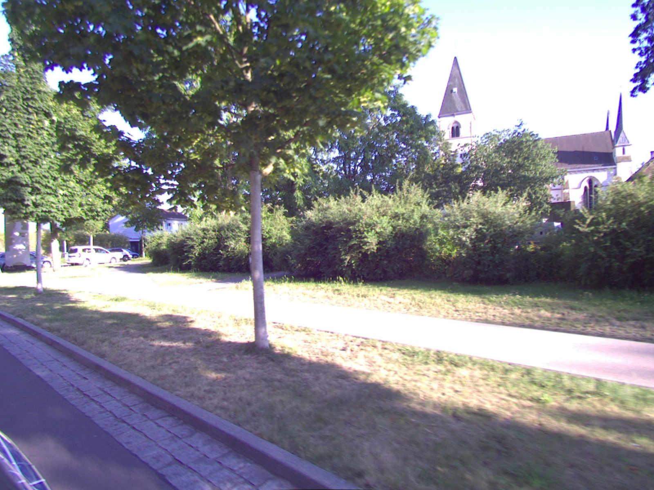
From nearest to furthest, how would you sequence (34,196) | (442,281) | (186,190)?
(186,190) < (442,281) < (34,196)

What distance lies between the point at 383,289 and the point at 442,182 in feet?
138

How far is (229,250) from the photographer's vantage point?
1640 centimetres

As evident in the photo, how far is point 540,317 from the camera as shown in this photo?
6.75 metres

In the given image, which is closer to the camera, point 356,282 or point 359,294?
point 359,294

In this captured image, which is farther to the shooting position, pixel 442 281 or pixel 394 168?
pixel 394 168

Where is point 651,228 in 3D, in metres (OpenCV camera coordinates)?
(5.99, -0.29, 7.53)

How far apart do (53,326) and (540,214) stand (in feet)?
33.5

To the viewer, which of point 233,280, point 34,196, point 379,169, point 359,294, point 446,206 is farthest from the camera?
point 379,169

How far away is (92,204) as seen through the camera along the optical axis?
20.5m

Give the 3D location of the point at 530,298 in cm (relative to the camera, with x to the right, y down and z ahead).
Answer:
(395, 101, 791)

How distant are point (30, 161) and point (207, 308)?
7508 millimetres

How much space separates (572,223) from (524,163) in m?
36.2

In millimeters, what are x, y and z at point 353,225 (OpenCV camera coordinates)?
(731, -528, 11339)

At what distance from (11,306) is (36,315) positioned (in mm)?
2831

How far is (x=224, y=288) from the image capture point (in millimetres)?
13632

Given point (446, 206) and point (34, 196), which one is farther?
point (34, 196)

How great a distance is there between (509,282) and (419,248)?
234cm

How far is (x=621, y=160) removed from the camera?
69.3 meters

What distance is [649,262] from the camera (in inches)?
305

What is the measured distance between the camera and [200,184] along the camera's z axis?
19.4 ft

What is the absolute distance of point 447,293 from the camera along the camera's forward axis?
918 cm

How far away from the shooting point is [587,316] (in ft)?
21.3
